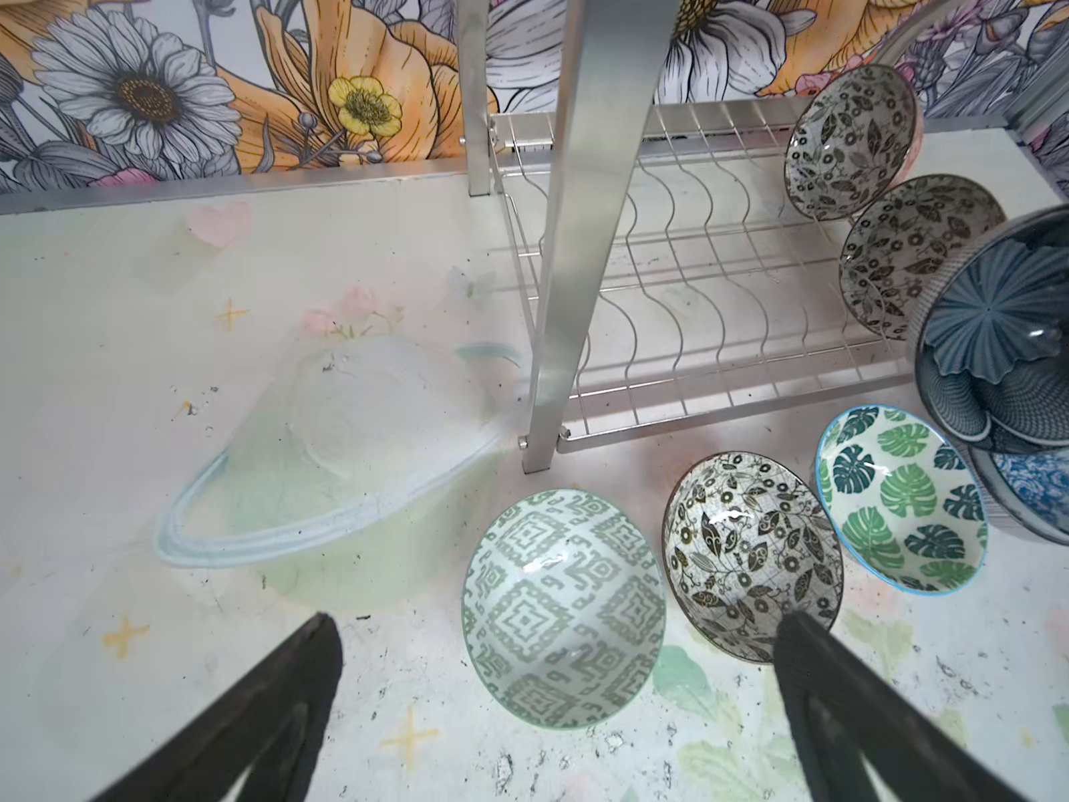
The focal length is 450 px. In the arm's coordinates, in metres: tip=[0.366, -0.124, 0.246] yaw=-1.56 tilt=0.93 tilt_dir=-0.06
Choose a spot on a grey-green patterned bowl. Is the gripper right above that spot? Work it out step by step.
Grey-green patterned bowl: pixel (561, 610)
Where the gripper would land: (525, 634)
Gap right in the image ≈ 0.024 m
Gap up in the image ≈ 0.013 m
Image right, in the arm's axes = (cos(yaw), sin(yaw)) = (cos(-1.56), sin(-1.56)) = (0.011, -1.000)
Image up, in the arm's axes = (-sin(yaw), cos(yaw)) = (1.000, 0.011)
Move = gap right × image right + gap up × image up = 0.024 × (0.011, -1.000) + 0.013 × (1.000, 0.011) = (0.013, -0.024) m
New position = tip + move = (0.366, -0.124) + (0.013, -0.024) = (0.379, -0.148) m
Distance to move = √(0.013² + (-0.024)²) = 0.027 m
Lined up (within 0.02 m)? 0.027 ≥ 0.02, so no
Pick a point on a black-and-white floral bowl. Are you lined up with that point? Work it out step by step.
Black-and-white floral bowl: pixel (748, 549)
Where the gripper would land: (525, 634)
Gap right in the image ≈ 0.162 m
Gap up in the image ≈ 0.049 m
Image right, in the arm's axes = (cos(yaw), sin(yaw)) = (cos(-1.56), sin(-1.56)) = (0.011, -1.000)
Image up, in the arm's axes = (-sin(yaw), cos(yaw)) = (1.000, 0.011)
Move = gap right × image right + gap up × image up = 0.162 × (0.011, -1.000) + 0.049 × (1.000, 0.011) = (0.051, -0.161) m
New position = tip + move = (0.366, -0.124) + (0.051, -0.161) = (0.417, -0.285) m
Distance to move = √(0.051² + (-0.161)²) = 0.169 m
Lined up (within 0.02 m)? 0.169 ≥ 0.02, so no
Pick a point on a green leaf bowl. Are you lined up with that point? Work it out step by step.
Green leaf bowl: pixel (900, 500)
Where the gripper would land: (525, 634)
Gap right in the image ≈ 0.290 m
Gap up in the image ≈ 0.083 m
Image right, in the arm's axes = (cos(yaw), sin(yaw)) = (cos(-1.56), sin(-1.56)) = (0.011, -1.000)
Image up, in the arm's axes = (-sin(yaw), cos(yaw)) = (1.000, 0.011)
Move = gap right × image right + gap up × image up = 0.290 × (0.011, -1.000) + 0.083 × (1.000, 0.011) = (0.086, -0.289) m
New position = tip + move = (0.366, -0.124) + (0.086, -0.289) = (0.452, -0.413) m
Distance to move = √(0.086² + (-0.289)²) = 0.302 m
Lined up (within 0.02 m)? 0.302 ≥ 0.02, so no
